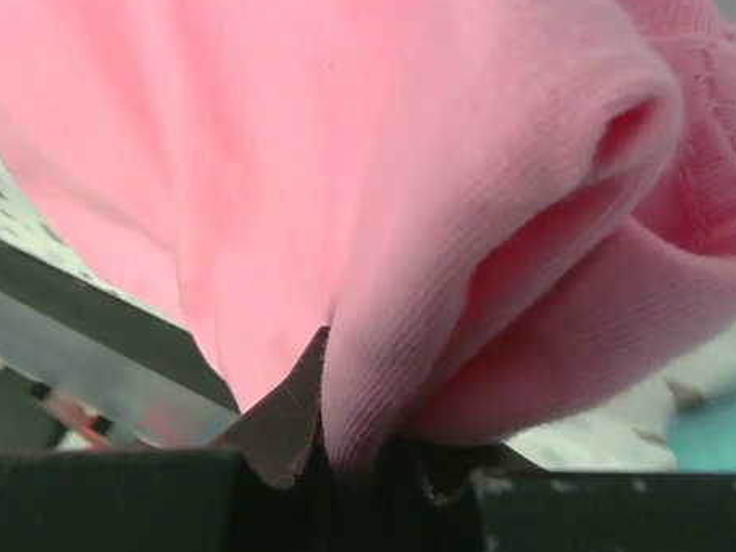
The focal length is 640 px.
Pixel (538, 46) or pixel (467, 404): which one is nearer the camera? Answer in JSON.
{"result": "pixel (538, 46)"}
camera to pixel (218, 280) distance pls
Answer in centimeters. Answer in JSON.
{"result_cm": 21.0}
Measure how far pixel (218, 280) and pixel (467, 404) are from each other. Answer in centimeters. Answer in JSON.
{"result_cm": 13.7}
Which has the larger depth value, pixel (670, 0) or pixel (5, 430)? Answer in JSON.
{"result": "pixel (5, 430)"}
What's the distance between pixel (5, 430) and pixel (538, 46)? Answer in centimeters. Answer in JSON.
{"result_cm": 177.4}
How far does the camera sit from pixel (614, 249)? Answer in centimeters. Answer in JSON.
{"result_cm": 8.5}
